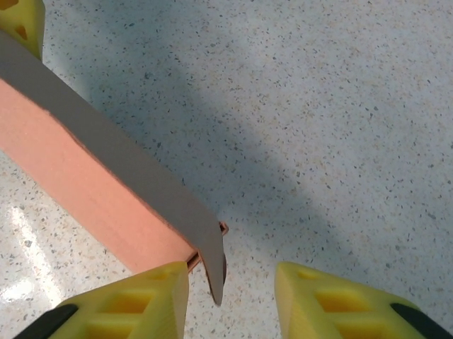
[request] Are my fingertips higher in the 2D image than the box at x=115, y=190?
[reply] No.
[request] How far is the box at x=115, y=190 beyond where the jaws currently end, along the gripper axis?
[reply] Around 2.7 cm forward.
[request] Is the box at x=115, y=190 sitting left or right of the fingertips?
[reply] It's left for the box at x=115, y=190.
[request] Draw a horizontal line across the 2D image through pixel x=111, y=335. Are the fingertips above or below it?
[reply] In the 2D image, the fingertips are above pixel x=111, y=335.
